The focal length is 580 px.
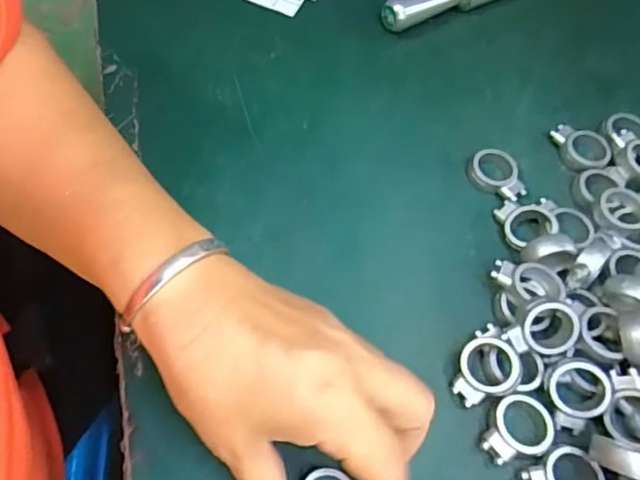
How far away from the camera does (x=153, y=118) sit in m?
0.350

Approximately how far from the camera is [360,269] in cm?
33.5

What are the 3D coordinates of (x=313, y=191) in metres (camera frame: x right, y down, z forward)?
(-0.005, -0.030, 0.349)

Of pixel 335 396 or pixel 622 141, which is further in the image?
pixel 622 141

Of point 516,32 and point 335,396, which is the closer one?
point 335,396

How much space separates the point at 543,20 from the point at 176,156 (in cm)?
27.9

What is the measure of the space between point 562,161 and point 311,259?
16.6 cm

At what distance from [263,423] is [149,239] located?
8.3 centimetres

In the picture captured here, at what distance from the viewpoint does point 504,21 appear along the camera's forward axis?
1.404ft

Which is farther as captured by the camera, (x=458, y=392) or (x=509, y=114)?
(x=509, y=114)

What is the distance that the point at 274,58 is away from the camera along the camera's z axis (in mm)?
384

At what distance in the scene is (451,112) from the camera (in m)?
0.383

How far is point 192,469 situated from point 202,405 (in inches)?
2.55

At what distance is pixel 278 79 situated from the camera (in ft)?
1.225

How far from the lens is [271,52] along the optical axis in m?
0.385

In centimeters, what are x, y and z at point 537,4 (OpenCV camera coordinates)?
(15.5, -17.2, 43.7)

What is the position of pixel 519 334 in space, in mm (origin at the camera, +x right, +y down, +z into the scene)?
(92, 44, 305)

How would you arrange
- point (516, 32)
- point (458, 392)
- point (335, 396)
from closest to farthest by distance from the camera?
point (335, 396) → point (458, 392) → point (516, 32)

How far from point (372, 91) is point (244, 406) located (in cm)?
23.7

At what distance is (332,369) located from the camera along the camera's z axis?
22.3cm

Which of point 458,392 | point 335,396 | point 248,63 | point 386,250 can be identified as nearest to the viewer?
point 335,396

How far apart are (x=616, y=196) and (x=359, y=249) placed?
5.69 inches

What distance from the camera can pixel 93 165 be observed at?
24.0cm
